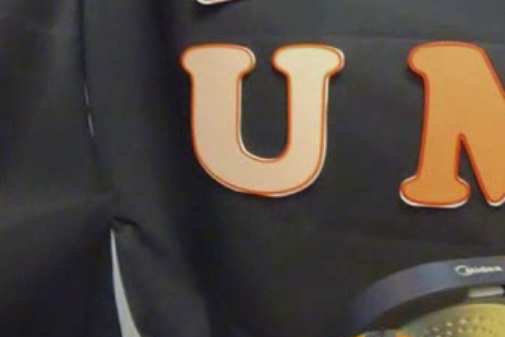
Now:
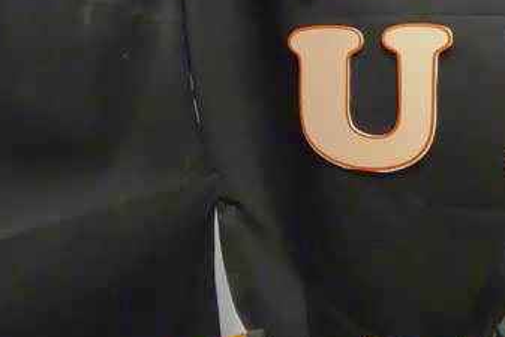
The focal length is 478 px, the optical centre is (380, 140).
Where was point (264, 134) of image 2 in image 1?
[161, 152]
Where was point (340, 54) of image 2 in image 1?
[232, 75]
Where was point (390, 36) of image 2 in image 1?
[281, 57]
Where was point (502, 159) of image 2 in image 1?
[394, 186]
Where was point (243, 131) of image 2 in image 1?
[137, 149]
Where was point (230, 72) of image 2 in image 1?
[125, 89]
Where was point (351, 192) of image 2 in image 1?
[245, 215]
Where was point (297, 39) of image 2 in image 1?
[190, 58]
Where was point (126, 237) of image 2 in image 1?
[20, 259]
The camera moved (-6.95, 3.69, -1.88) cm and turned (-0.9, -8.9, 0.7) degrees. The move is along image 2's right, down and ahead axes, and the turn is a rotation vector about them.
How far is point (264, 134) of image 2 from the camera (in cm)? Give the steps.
Same point in image 1: (161, 152)
Lens distortion: too large to triangulate
Estimated depth ≈ 104.3 cm
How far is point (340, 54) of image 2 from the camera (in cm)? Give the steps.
Same point in image 1: (232, 75)
Lens distortion: too large to triangulate
Estimated depth ≈ 93.0 cm
